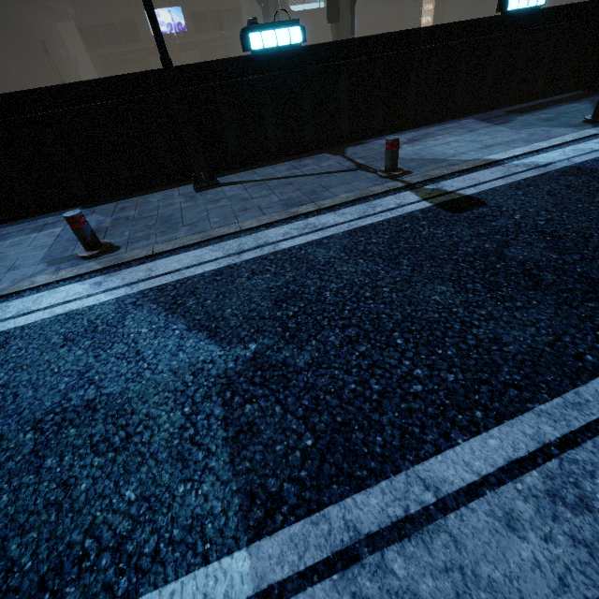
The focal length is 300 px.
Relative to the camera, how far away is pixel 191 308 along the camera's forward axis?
308 centimetres

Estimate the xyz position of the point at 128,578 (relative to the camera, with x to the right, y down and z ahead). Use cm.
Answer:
(-84, 137, 146)

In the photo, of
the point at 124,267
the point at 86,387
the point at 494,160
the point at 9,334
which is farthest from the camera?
the point at 494,160

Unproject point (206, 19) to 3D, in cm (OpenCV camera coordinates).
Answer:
(-1445, -4349, 4647)

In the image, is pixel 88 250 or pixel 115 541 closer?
pixel 115 541

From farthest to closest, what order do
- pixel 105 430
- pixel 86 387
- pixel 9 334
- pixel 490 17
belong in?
pixel 490 17
pixel 9 334
pixel 86 387
pixel 105 430

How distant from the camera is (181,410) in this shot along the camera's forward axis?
2.16m

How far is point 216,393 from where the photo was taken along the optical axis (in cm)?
223

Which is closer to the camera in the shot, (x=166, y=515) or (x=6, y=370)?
(x=166, y=515)

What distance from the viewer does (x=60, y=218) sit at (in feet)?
19.2

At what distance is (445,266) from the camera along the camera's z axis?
309 cm

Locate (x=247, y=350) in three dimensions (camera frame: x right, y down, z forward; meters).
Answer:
(-0.44, 0.43, 2.53)

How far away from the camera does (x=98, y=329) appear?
3002mm

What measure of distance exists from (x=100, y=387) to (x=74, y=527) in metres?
1.00

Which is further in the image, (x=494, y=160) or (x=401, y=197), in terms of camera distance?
(x=494, y=160)

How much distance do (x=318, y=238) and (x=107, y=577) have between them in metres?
3.46

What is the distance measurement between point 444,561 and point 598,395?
1.43m

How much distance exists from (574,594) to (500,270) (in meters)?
2.40

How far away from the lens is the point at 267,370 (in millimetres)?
2344

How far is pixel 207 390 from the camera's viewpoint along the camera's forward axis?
227 cm

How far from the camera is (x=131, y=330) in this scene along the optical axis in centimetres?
293

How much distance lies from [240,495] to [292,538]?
1.19 ft

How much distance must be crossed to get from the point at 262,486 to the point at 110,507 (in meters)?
0.88
